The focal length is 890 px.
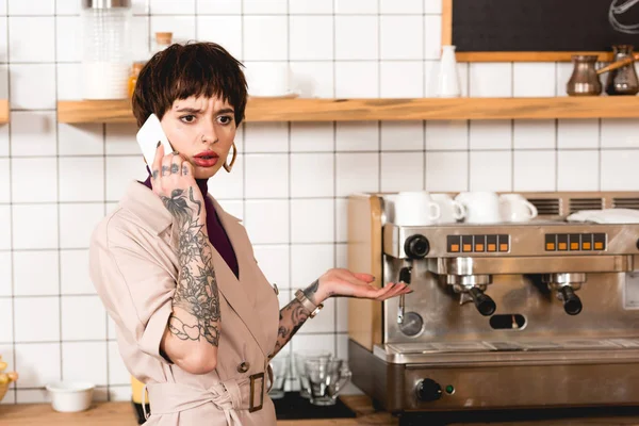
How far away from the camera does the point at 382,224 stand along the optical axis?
220cm

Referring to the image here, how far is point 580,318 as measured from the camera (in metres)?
2.25

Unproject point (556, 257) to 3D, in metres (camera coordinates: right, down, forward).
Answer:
(0.56, 0.10, 2.12)

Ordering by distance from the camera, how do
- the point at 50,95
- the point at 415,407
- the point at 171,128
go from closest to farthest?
the point at 171,128
the point at 415,407
the point at 50,95

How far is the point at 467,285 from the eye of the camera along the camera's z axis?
211 cm

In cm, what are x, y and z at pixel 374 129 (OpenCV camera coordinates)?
(16, -24, 254)

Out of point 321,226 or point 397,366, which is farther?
point 321,226

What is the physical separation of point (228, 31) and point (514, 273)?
1037 mm

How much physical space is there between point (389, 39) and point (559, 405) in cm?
111

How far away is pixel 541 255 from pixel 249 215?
834mm

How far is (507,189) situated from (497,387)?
0.74 m

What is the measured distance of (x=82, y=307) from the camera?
248cm

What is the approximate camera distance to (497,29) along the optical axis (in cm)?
254

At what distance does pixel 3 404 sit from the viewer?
245 centimetres

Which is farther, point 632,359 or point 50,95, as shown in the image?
point 50,95

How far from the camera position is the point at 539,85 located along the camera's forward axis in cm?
258

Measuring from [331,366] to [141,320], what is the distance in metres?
1.02

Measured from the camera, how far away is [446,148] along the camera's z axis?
8.42ft

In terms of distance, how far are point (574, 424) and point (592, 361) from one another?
152mm

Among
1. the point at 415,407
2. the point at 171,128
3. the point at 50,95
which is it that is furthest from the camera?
the point at 50,95

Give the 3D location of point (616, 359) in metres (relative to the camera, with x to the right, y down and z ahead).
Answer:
(0.69, 0.34, 2.07)

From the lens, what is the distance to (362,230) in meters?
2.32

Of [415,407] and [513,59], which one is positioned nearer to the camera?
[415,407]
